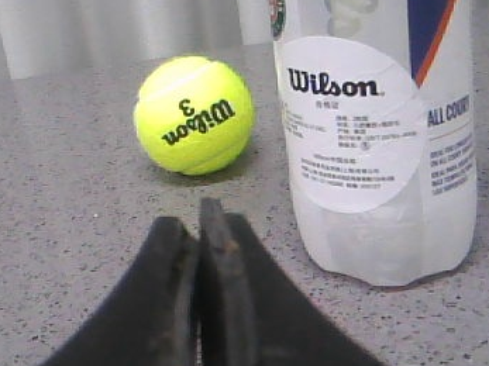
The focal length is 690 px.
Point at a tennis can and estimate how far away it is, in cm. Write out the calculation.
Location: (371, 37)
Opposite edges: (275, 43), (471, 37)
Apparent span = √((471 − 275)² + (43 − 37)²) = 196 px
Actual span ≈ 6.9 cm
Distance = focal length × actual span ÷ apparent span = 690 × 6.9 ÷ 196 = 24.3 cm
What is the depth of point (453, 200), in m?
0.261
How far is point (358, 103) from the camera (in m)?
0.246
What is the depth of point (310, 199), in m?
0.274
